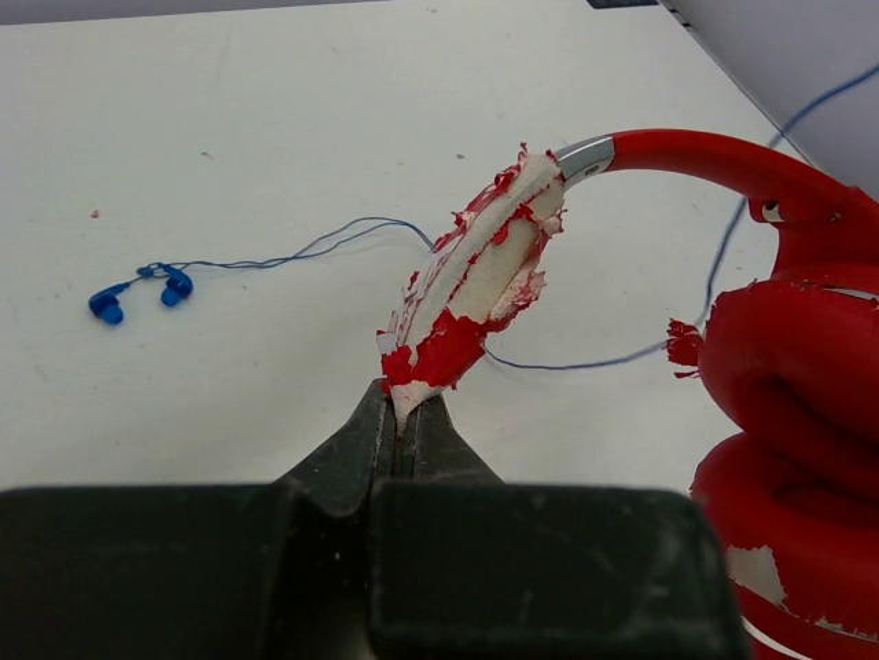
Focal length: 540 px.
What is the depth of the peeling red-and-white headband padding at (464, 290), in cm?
12.7
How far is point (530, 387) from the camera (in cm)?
37.9
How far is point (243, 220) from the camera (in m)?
0.391
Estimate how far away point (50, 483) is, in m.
0.288
